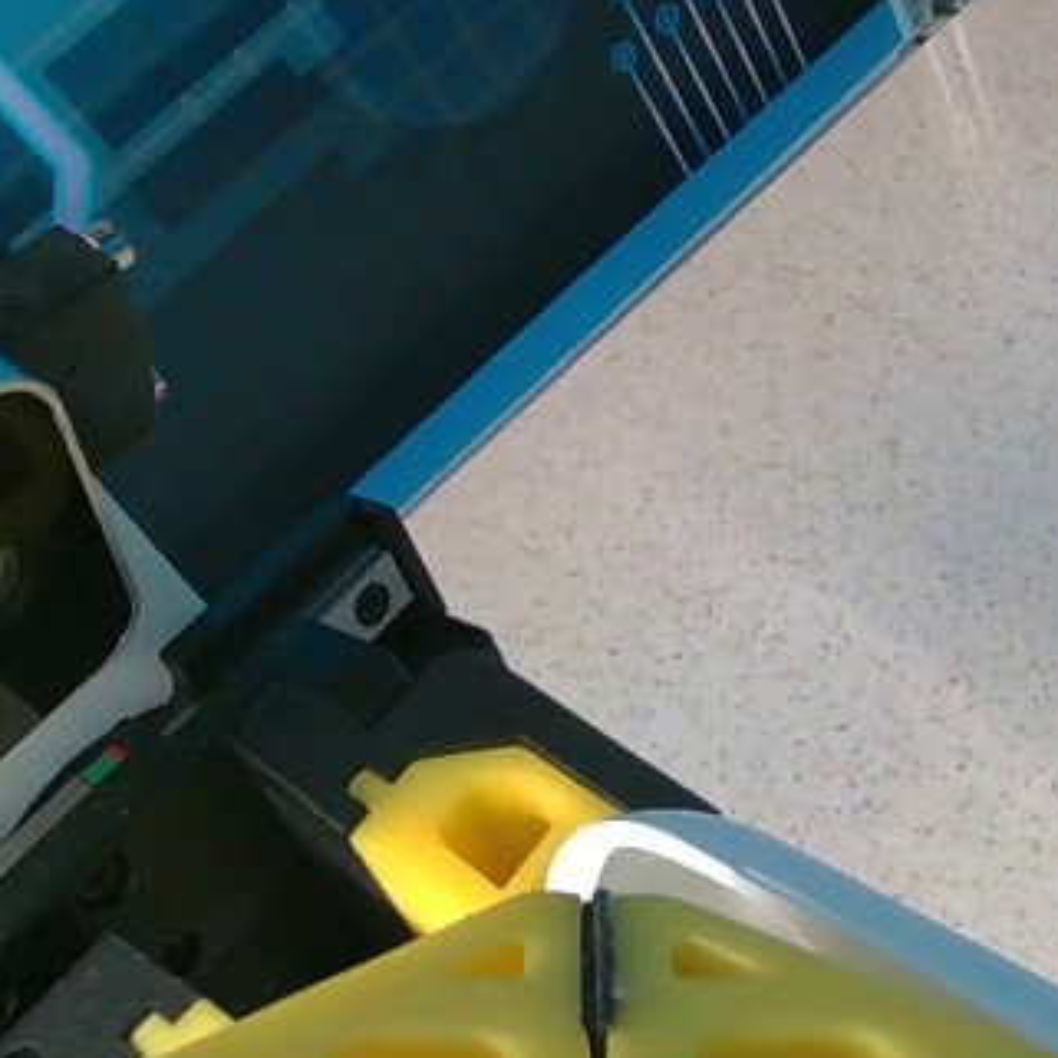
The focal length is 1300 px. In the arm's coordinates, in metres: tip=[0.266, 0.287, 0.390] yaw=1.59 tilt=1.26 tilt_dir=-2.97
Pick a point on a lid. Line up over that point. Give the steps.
Lid: pixel (842, 894)
Where the gripper would land: below the image
Offset right in the image ≈ 0.015 m
Offset up in the image ≈ 0.008 m
Image right, in the arm's axes = (cos(yaw), sin(yaw)) = (cos(1.59), sin(1.59)) = (-0.019, 1.000)
Image up, in the arm's axes = (-sin(yaw), cos(yaw)) = (-1.000, -0.019)
Move = offset right · image right + offset up · image up = 0.015 · (-0.019, 1.000) + 0.008 · (-1.000, -0.019) = (-0.008, 0.015) m
New position = tip + move = (0.266, 0.287) + (-0.008, 0.015) = (0.258, 0.302) m
Distance to move = √((-0.008)² + 0.015²) = 0.017 m
Already lined up (within 0.02 m)? 0.017 < 0.02, so yes
